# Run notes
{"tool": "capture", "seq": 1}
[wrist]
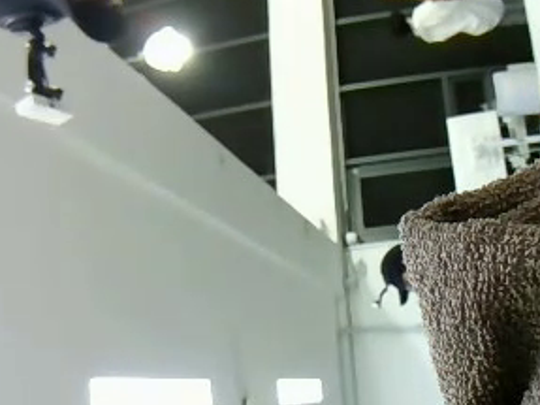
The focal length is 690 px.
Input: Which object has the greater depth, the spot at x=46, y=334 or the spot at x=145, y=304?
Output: The spot at x=145, y=304.
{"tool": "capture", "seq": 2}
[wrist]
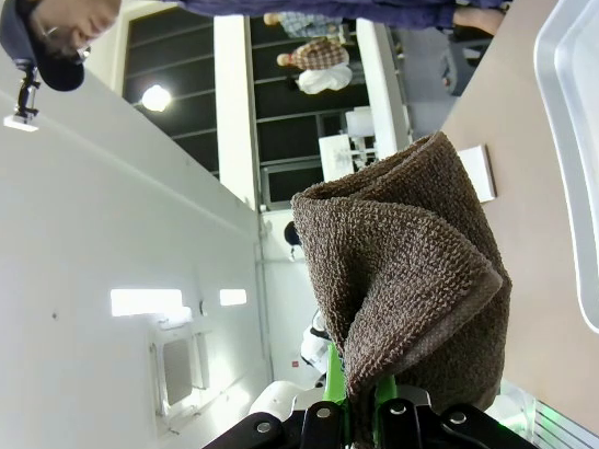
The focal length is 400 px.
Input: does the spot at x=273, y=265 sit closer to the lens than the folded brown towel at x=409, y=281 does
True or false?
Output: False.
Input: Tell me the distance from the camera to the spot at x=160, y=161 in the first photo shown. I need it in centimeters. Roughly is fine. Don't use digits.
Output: Three hundred forty-seven centimetres.
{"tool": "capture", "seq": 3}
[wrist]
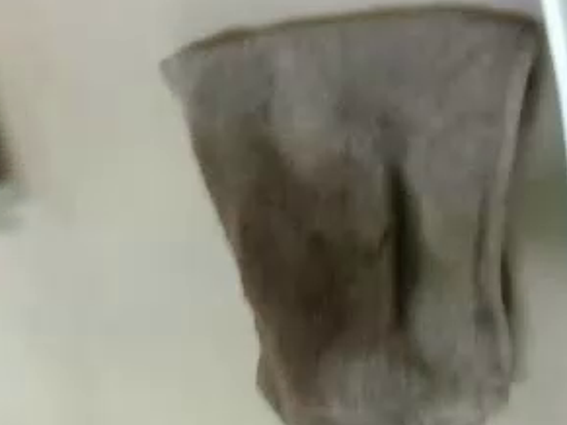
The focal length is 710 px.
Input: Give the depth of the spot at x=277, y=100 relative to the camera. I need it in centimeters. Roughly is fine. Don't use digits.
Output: Twenty-six centimetres.
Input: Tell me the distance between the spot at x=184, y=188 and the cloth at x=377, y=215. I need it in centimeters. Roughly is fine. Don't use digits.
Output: Nine centimetres.
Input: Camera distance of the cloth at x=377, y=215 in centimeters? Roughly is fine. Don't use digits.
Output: Twenty-six centimetres.
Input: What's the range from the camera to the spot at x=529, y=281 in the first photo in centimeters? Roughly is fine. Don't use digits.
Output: Twelve centimetres.
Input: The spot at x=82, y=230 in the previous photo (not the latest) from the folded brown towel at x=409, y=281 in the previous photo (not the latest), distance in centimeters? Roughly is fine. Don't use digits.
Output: Two hundred forty-eight centimetres.
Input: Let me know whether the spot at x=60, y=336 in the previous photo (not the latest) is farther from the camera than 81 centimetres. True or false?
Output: True.
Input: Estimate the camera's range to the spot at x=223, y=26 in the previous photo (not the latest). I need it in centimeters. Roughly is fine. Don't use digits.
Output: Six hundred thirty-four centimetres.
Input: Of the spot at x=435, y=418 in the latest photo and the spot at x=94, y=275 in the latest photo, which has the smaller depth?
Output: The spot at x=435, y=418 in the latest photo.
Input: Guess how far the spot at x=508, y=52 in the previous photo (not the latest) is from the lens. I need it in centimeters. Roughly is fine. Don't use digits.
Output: Fifty-three centimetres.
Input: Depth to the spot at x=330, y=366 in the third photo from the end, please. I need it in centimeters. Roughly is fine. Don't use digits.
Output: Five hundred sixty-one centimetres.
